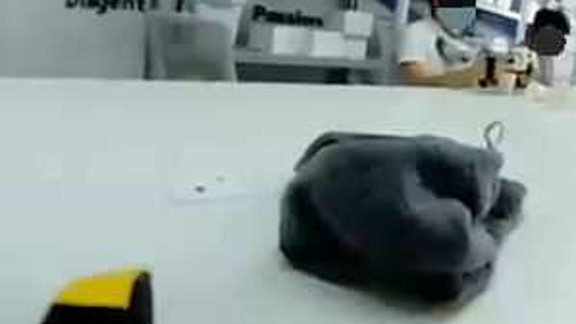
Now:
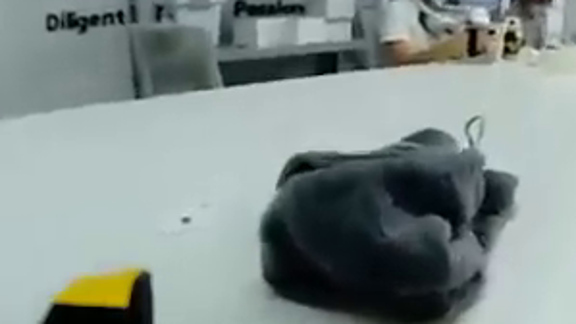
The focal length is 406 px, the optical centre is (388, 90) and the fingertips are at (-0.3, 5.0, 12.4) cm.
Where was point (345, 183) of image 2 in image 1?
[376, 158]
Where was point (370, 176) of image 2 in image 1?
[399, 154]
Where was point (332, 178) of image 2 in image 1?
[363, 151]
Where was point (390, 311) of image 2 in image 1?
[404, 289]
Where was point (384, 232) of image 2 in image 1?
[409, 205]
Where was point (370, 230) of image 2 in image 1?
[396, 201]
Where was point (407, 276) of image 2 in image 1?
[426, 250]
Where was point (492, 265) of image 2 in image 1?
[499, 264]
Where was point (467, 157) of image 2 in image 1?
[488, 153]
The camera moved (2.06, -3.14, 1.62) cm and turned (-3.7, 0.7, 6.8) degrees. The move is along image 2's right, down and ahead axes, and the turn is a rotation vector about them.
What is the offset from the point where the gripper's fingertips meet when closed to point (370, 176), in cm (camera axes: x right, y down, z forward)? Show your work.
Same point in image 1: (399, 154)
Lens distortion: small
With the camera's turn undone = (399, 154) rotated by (3.7, -0.7, -6.8) degrees = (400, 126)
Parallax in y = 126 - 176 = -50 px
Pixels from centre = 126 - 90 = 36 px
Depth = (focal length · move down - pixels from centre · move ahead) / parallax = (406 · (-3.14) - 36 · 1.62) / (-50) = (-1274.84 - 58.32) / (-50) = -1333.16 / (-50) = 26.7 cm
Right of the camera = (x - centre x) · depth / focal length = (370 - 388) · 26.7 / 406 = -1.2 cm
Down from the camera = (y - centre y) · depth / focal length = (176 - 90) · 26.7 / 406 = 5.7 cm
Offset = (right, down, depth) - fingertips = (-1.2, 5.7, 26.7) - (-0.3, 5.0, 12.4) = (-0.9, 0.7, 14.3) cm
Is that point where the fingertips would close? no
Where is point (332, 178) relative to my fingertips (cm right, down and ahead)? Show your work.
Same point in image 1: (363, 151)
Lens distortion: small
With the camera's turn undone = (363, 151) rotated by (3.7, -0.7, -6.8) degrees = (364, 127)
Parallax in y = 127 - 178 = -51 px
Pixels from centre = 127 - 90 = 37 px
Depth = (focal length · move down - pixels from centre · move ahead) / parallax = (406 · (-3.14) - 37 · 1.62) / (-51) = (-1274.84 - 59.94) / (-51) = -1334.78 / (-51) = 26.2 cm
Right of the camera ≈ -3.7 cm
Down from the camera ≈ 5.8 cm
Offset = (right, down, depth) - fingertips = (-3.7, 5.8, 26.2) - (-0.3, 5.0, 12.4) = (-3.4, 0.8, 13.8) cm
Is that point where the fingertips would close? no
